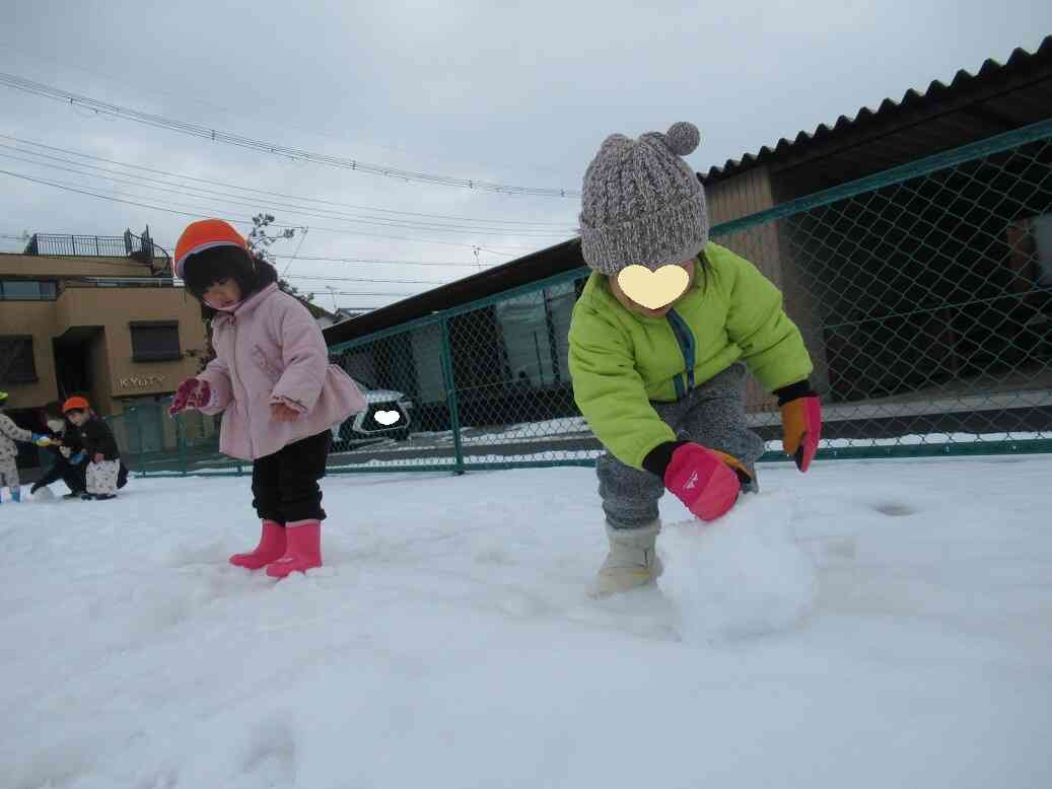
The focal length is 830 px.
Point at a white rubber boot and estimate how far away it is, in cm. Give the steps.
Location: (629, 560)
Edge pixels: (604, 595), (656, 520)
Apparent size = sqrt((656 - 604)^2 + (595 - 520)^2) = 91 px
True size: about 16.1 cm
Distance = focal length * true size / apparent size = 830 * 16.1 / 91 = 146.8 cm
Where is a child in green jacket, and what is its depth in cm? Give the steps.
Location: (674, 350)
Edge pixels: (654, 133), (657, 574)
Apparent size = sqrt((657 - 654)^2 + (574 - 133)^2) = 441 px
True size: about 75.0 cm
Distance = focal length * true size / apparent size = 830 * 75.0 / 441 = 141.2 cm
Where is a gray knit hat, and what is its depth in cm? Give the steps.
Location: (643, 202)
Edge pixels: (614, 274), (676, 123)
Apparent size = sqrt((676 - 614)^2 + (274 - 123)^2) = 163 px
True size: about 26.3 cm
Distance = focal length * true size / apparent size = 830 * 26.3 / 163 = 133.9 cm
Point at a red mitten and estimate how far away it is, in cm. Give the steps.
Location: (705, 480)
Edge pixels: (672, 459), (737, 499)
Apparent size = sqrt((737 - 672)^2 + (499 - 459)^2) = 76 px
True size: about 10.9 cm
Distance = focal length * true size / apparent size = 830 * 10.9 / 76 = 119.0 cm
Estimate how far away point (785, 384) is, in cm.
149.0
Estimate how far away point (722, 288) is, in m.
1.445
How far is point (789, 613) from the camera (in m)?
1.129
